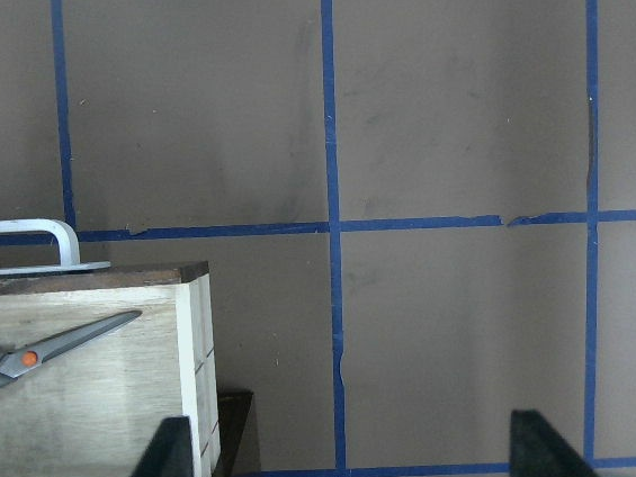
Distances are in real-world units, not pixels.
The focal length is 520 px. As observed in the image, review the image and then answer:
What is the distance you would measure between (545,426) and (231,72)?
0.411 meters

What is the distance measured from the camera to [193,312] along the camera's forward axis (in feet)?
1.055

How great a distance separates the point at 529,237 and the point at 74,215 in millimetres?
421

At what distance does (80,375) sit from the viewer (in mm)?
364

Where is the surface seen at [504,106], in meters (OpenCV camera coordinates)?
(0.169, -0.120, 0.475)

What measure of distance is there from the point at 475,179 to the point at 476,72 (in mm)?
96

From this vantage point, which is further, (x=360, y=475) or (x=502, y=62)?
(x=360, y=475)

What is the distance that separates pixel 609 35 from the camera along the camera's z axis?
47.0cm

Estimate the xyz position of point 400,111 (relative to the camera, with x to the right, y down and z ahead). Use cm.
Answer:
(7.4, -11.5, 47.4)

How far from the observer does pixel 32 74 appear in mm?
465

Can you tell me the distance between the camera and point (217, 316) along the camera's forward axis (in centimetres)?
48.9

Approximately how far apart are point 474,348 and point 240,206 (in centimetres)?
25.6

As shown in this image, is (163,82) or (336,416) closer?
(163,82)

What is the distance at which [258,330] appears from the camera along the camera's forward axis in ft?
1.611

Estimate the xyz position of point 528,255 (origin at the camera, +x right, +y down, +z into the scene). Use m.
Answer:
(0.195, 0.016, 0.488)

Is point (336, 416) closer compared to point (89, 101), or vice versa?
point (89, 101)

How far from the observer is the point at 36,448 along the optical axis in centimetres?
36.6

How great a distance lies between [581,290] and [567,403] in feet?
0.358

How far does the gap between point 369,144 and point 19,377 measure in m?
0.335

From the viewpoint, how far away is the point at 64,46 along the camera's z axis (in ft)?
1.519

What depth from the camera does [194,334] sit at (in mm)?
321
